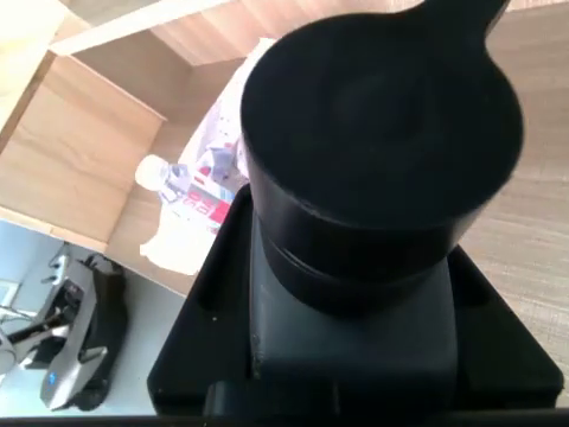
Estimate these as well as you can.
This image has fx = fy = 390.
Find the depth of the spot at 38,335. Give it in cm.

Somewhere near 181.9 cm.

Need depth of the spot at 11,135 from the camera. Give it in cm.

Somewhere near 68.6 cm.

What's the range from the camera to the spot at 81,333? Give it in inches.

Maybe 67.3 in.

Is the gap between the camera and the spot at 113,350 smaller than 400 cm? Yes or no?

yes

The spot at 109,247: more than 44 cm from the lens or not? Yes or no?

yes

